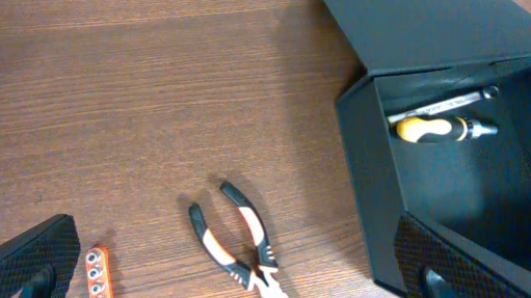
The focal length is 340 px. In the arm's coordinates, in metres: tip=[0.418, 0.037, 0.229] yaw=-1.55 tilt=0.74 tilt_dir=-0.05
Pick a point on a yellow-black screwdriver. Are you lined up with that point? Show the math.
Yellow-black screwdriver: at (421, 130)
Going straight down, the gripper lands at: (222, 214)
Offset right in the image ≈ 0.193 m
Offset up in the image ≈ 0.081 m
Image right, in the arm's axes = (cos(yaw), sin(yaw)) = (cos(-1.55), sin(-1.55)) = (0.021, -1.000)
Image up, in the arm's axes = (-sin(yaw), cos(yaw)) = (1.000, 0.021)
Move = offset right × image right + offset up × image up = 0.193 × (0.021, -1.000) + 0.081 × (1.000, 0.021) = (0.085, -0.191) m
Target = tip + move = (0.418, 0.037) + (0.085, -0.191) = (0.503, -0.154) m
Length of the move = √(0.085² + (-0.191)²) = 0.209 m
Lined up (within 0.02 m)? 0.209 ≥ 0.02, so no
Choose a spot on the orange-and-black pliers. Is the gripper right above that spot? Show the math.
Orange-and-black pliers: at (250, 277)
Going straight down, the gripper lands at: (222, 214)
Offset right in the image ≈ 0.026 m
Offset up in the image ≈ -0.054 m
Image right, in the arm's axes = (cos(yaw), sin(yaw)) = (cos(-1.55), sin(-1.55)) = (0.021, -1.000)
Image up, in the arm's axes = (-sin(yaw), cos(yaw)) = (1.000, 0.021)
Move = offset right × image right + offset up × image up = 0.026 × (0.021, -1.000) + (-0.054) × (1.000, 0.021) = (-0.053, -0.027) m
Target = tip + move = (0.418, 0.037) + (-0.053, -0.027) = (0.365, 0.010) m
Length of the move = √((-0.053)² + (-0.027)²) = 0.059 m
Lined up (within 0.02 m)? 0.059 ≥ 0.02, so no
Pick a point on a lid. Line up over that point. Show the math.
Lid: at (426, 18)
Going straight down, the gripper lands at: (222, 214)
Offset right in the image ≈ 0.202 m
Offset up in the image ≈ 0.193 m
Image right, in the arm's axes = (cos(yaw), sin(yaw)) = (cos(-1.55), sin(-1.55)) = (0.021, -1.000)
Image up, in the arm's axes = (-sin(yaw), cos(yaw)) = (1.000, 0.021)
Move = offset right × image right + offset up × image up = 0.202 × (0.021, -1.000) + 0.193 × (1.000, 0.021) = (0.197, -0.198) m
Target = tip + move = (0.418, 0.037) + (0.197, -0.198) = (0.615, -0.161) m
Length of the move = √(0.197² + (-0.198)²) = 0.279 m
Lined up already (within 0.02 m)? 0.279 ≥ 0.02, so no
